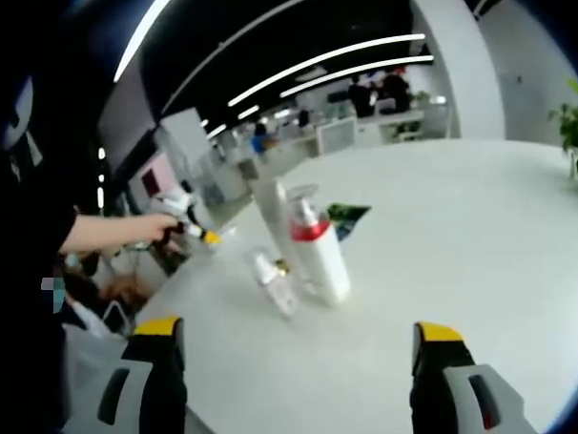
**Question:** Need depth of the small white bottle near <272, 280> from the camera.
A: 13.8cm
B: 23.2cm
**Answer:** B

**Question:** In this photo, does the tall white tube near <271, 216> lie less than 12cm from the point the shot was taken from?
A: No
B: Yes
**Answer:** A

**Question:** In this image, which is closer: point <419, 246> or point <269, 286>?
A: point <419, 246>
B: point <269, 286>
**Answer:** B

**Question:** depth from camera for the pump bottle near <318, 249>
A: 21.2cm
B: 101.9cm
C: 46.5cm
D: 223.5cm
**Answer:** A

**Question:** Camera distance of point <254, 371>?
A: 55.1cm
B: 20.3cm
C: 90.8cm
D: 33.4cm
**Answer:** B

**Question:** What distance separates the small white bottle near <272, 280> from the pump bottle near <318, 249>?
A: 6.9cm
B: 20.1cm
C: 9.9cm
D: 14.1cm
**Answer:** A

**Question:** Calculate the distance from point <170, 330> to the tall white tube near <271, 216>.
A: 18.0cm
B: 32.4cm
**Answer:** A

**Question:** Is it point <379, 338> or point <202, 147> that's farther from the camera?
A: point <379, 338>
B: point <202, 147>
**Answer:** B

